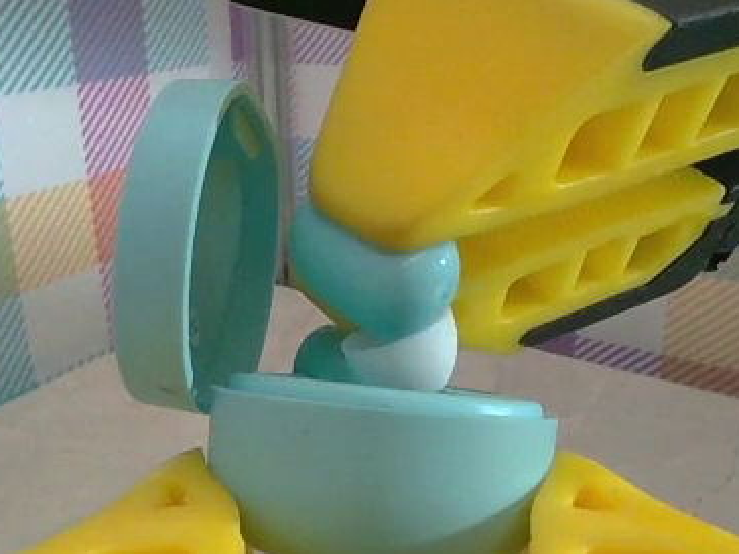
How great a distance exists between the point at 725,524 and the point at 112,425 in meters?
0.463

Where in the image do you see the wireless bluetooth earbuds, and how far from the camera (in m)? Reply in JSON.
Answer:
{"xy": [378, 295], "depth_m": 0.086}

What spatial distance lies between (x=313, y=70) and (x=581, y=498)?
87.6cm

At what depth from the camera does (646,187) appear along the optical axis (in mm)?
112

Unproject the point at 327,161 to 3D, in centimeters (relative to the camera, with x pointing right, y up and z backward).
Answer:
(-0.5, 1.3, -8.7)

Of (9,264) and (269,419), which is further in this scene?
(9,264)

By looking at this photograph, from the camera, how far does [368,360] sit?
3.55 inches

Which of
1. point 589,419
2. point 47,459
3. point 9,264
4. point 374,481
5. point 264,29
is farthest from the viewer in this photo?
point 264,29

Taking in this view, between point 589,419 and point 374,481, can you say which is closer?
point 374,481

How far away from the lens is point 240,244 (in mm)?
122

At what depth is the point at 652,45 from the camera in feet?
0.256

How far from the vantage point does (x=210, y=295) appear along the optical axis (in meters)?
0.115

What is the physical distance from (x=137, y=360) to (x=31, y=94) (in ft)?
2.242

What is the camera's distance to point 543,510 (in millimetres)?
76

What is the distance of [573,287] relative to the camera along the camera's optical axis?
4.57 inches

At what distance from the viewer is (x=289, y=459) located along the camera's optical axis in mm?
77

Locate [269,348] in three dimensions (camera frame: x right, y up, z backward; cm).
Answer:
(-9.7, -6.8, -78.4)

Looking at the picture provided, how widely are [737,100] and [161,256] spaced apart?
0.074 metres

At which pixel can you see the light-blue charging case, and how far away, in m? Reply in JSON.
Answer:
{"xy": [374, 483], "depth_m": 0.075}
